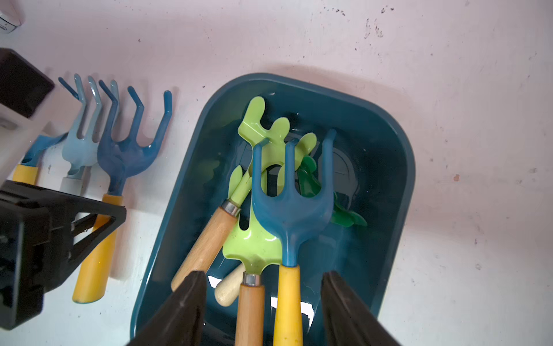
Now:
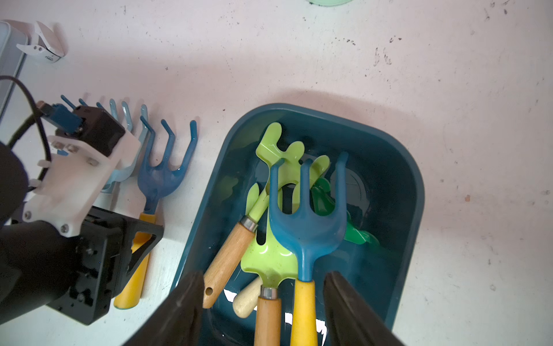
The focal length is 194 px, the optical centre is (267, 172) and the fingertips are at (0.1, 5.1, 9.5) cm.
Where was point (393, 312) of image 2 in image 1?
[380, 296]
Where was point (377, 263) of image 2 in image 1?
[364, 245]
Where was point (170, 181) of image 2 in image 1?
[139, 159]
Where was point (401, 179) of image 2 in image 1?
[392, 157]
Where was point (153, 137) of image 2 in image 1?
[116, 107]
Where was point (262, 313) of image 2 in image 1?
[244, 301]
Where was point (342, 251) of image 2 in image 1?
[328, 234]
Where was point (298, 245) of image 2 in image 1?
[283, 230]
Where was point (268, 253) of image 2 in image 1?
[251, 238]
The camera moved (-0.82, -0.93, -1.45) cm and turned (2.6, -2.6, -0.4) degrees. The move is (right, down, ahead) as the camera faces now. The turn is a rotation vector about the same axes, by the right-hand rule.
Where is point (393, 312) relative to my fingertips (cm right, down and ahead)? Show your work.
Match in image 1: (380, 296)
Lens distortion: small
Corrected for the turn = (380, 296) rotated by (-2.6, 2.6, 0.4) degrees = (395, 313)
Shift in x = 395 - 393 = 2 px, too small to triangulate
Depth ≈ 13.6 cm
Right of the camera ≈ 8.9 cm
Down from the camera ≈ 9.2 cm
Offset = (right, down, depth) - fingertips = (8.9, 9.2, 13.6) - (0.1, 5.1, 9.5) = (8.8, 4.1, 4.1) cm
Would the fingertips close on that exact spot? no
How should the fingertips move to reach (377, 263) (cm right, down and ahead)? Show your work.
Match in image 1: (364, 245)
Lens distortion: small
Corrected for the turn = (364, 245) rotated by (-2.6, 2.6, 0.4) degrees = (377, 258)
Shift in y = 258 - 263 = -5 px, too small to triangulate
Depth ≈ 16.9 cm
Right of the camera ≈ 9.6 cm
Down from the camera ≈ 7.4 cm
Offset = (right, down, depth) - fingertips = (9.6, 7.4, 16.9) - (0.1, 5.1, 9.5) = (9.5, 2.3, 7.4) cm
Would the fingertips close on that exact spot? no
